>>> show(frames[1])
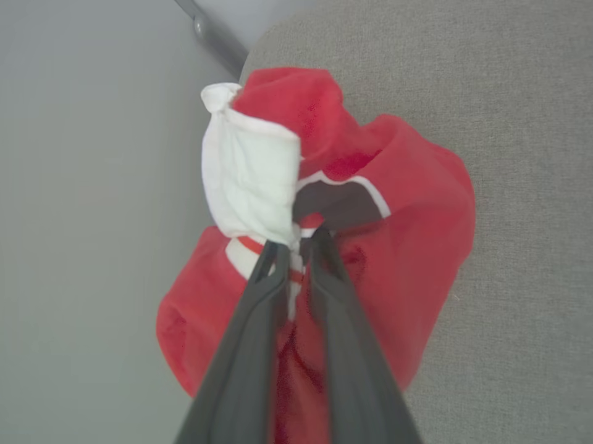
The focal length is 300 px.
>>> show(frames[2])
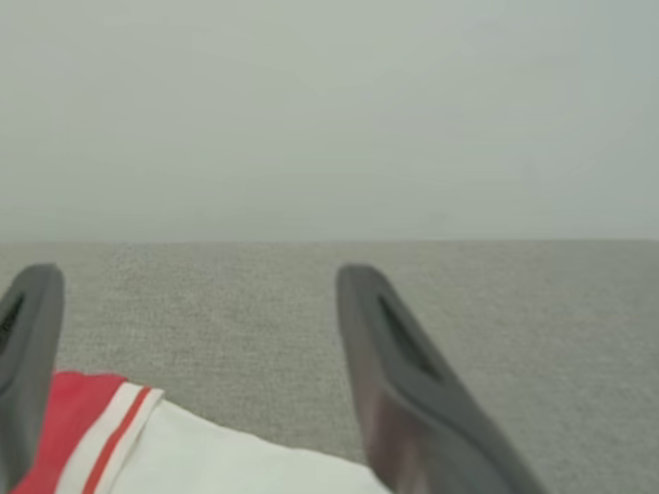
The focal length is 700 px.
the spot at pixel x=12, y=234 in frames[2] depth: 559 mm
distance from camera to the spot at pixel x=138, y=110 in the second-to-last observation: 399 mm
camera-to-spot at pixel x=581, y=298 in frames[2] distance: 379 mm
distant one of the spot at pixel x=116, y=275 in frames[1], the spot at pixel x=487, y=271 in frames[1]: the spot at pixel x=116, y=275 in frames[1]
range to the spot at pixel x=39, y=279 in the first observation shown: 305 mm
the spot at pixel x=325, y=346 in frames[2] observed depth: 317 mm
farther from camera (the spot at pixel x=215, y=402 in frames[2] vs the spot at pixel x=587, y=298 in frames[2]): the spot at pixel x=587, y=298 in frames[2]
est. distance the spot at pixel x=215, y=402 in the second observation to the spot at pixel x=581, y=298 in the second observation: 203 mm
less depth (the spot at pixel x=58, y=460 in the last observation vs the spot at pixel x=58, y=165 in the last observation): the spot at pixel x=58, y=460 in the last observation
